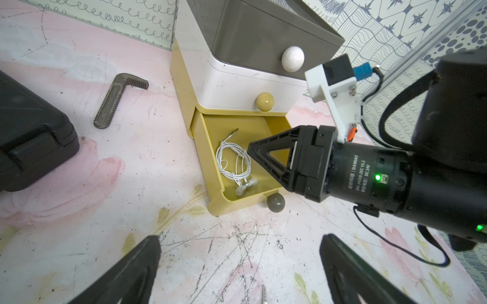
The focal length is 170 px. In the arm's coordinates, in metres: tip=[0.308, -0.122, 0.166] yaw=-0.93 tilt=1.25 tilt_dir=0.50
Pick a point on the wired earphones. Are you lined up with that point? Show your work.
Wired earphones: pixel (234, 176)
Going straight down, the gripper lands at: (189, 282)
Offset right in the image ≈ 0.044 m
Offset up in the image ≈ 0.134 m
Image right, in the arm's axes = (cos(yaw), sin(yaw)) = (cos(-0.93), sin(-0.93)) = (0.598, -0.802)
Image up, in the arm's axes = (-sin(yaw), cos(yaw)) = (0.802, 0.598)
Move = offset right × image right + offset up × image up = 0.044 × (0.598, -0.802) + 0.134 × (0.802, 0.598) = (0.134, 0.045) m
New position = tip + move = (0.308, -0.122) + (0.134, 0.045) = (0.442, -0.077) m
Distance to move = √(0.134² + 0.045²) = 0.141 m
Lined up (within 0.02 m)? 0.141 ≥ 0.02, so no
